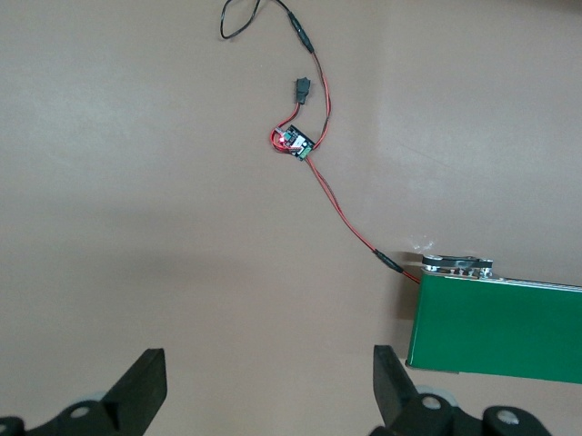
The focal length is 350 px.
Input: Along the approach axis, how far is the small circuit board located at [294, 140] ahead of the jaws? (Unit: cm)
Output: 40.0
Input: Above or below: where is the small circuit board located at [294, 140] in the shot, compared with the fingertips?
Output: above
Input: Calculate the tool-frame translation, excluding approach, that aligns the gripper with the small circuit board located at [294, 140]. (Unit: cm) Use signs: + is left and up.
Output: (-1.0, 15.5)
